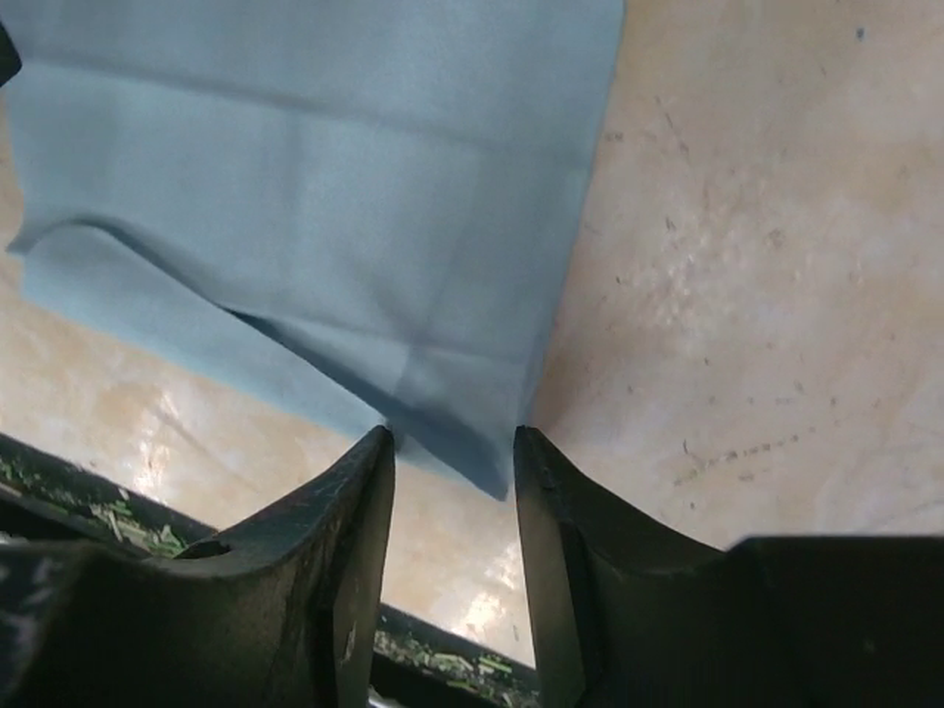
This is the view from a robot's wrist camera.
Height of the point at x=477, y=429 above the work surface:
0.0 cm.
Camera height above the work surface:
13.3 cm.
